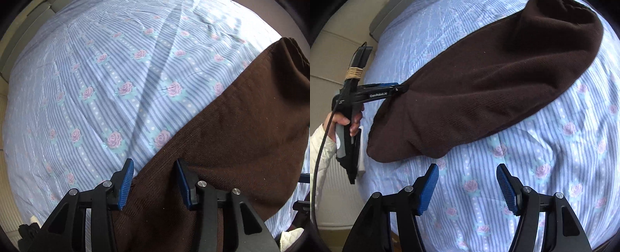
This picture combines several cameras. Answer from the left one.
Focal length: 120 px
[request] Quick one: depth of the bedsheet at x=87, y=87? Use millimeters. Just the number.
[reply] 141
[request] Distance between point x=249, y=105 and the bedsheet at x=87, y=87 please
Use millimeters. Just the number.
[reply] 212
[request] What depth would a depth sensor at the camera report for the brown pants at x=232, y=145? Use millimeters. Just the number.
[reply] 98
[request] How far is point x=135, y=73 from me, looking through this camera? Use millimeters. Just the number.
[reply] 132
[request] From the camera, how far is point x=188, y=114? Use millimeters. Just the number.
[reply] 115
